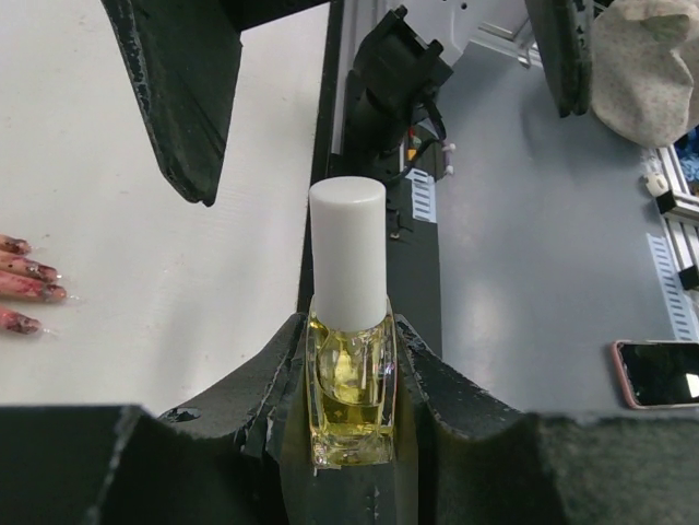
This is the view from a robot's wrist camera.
longest extent of the white cap at pixel [346, 197] = 3.6 cm
